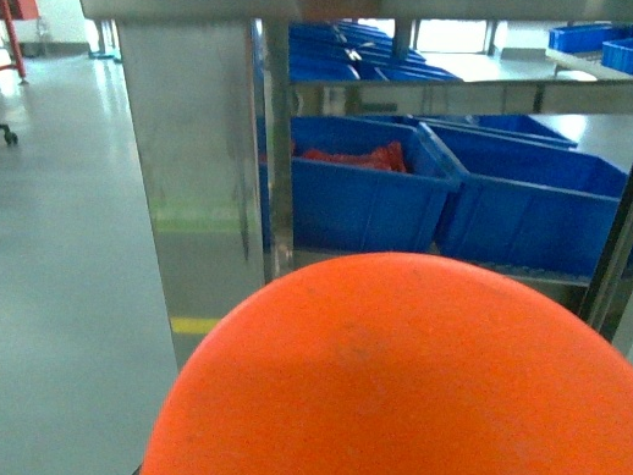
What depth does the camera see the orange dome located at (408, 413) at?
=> 6.5 centimetres
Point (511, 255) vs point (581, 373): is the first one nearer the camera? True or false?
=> false
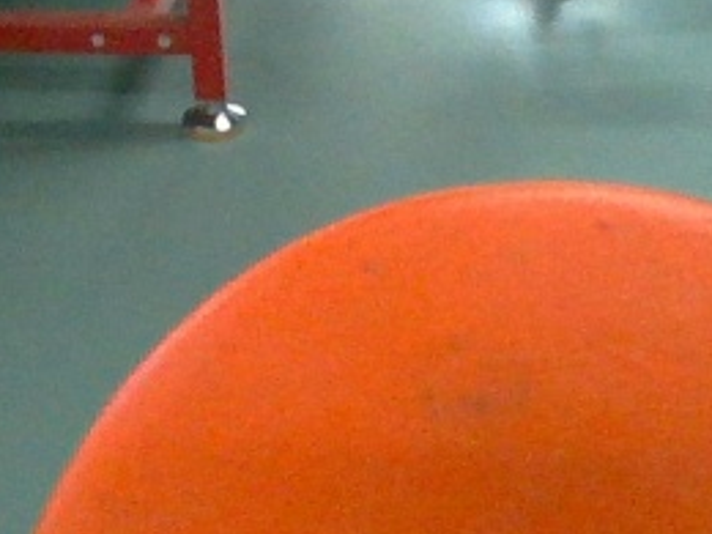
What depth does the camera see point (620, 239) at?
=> 8.7 centimetres
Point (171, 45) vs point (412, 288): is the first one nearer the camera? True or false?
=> false
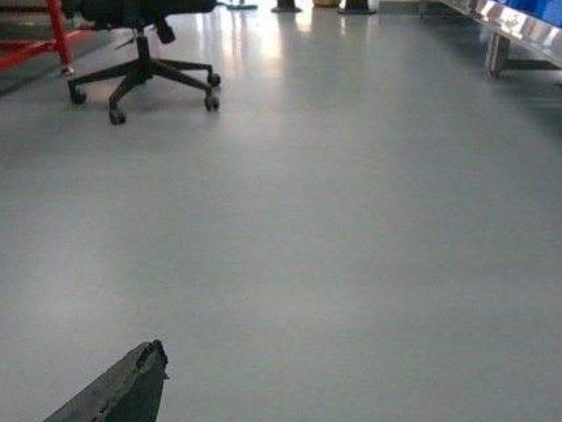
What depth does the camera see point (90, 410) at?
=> 8.0 centimetres
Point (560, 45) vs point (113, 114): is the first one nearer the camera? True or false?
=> true
